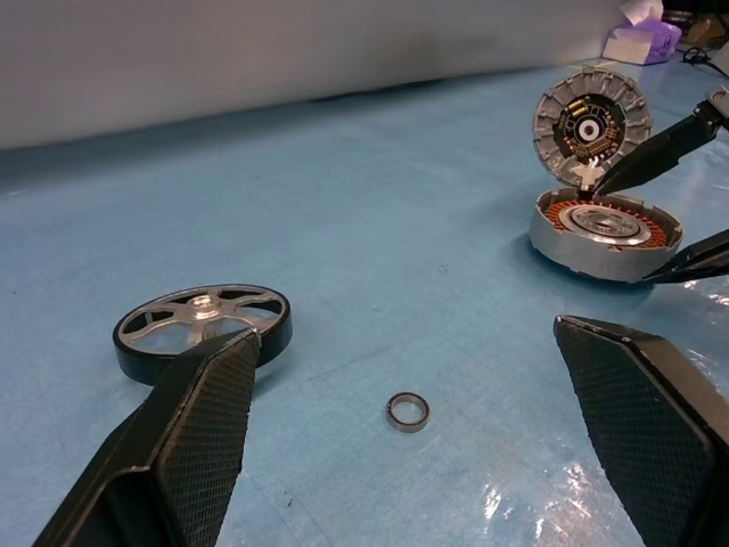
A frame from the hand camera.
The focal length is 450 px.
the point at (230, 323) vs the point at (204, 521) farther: The point at (230, 323)
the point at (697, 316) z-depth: 29.3 centimetres
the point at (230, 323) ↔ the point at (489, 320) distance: 15.8 centimetres
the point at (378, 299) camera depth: 29.4 centimetres
